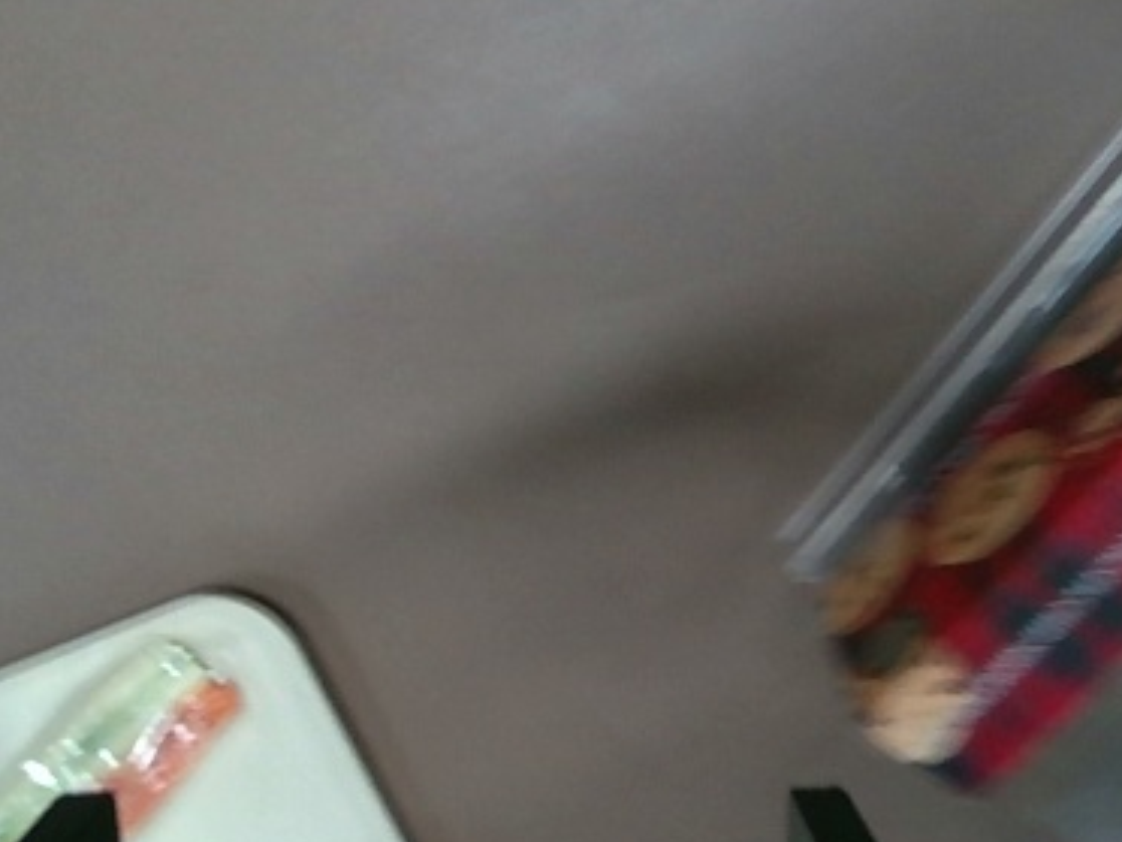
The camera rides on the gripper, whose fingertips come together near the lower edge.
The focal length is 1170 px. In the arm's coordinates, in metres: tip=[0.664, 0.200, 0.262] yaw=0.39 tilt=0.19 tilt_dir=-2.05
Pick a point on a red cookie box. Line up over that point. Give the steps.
Red cookie box: at (1099, 505)
Going straight down, the gripper lands at: (620, 367)
Gap right in the picture ≈ 0.127 m
Gap up in the picture ≈ -0.009 m
Picture right, in the arm's axes = (cos(yaw), sin(yaw)) = (cos(0.39), sin(0.39)) = (0.925, 0.380)
Picture up, in the arm's axes = (-sin(yaw), cos(yaw)) = (-0.380, 0.925)
Move = gap right * picture right + gap up * picture up = 0.127 * (0.925, 0.380) + (-0.009) * (-0.380, 0.925) = (0.121, 0.040) m
Target = tip + move = (0.664, 0.200) + (0.121, 0.040) = (0.785, 0.240) m
Length of the move = sqrt(0.121^2 + 0.040^2) = 0.127 m
Lined up before moving (within 0.02 m)? 0.127 >= 0.02, so no
